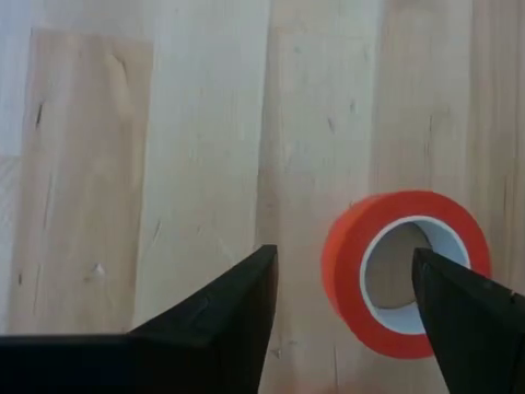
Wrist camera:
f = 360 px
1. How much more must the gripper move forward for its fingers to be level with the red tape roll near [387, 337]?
About 0.8 in.
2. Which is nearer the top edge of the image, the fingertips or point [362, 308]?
The fingertips.
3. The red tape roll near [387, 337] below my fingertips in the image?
Yes.
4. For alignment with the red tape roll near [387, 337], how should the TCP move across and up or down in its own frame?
Right by 0.8 in and down by 1.8 in.
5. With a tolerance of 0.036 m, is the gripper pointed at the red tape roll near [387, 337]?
No
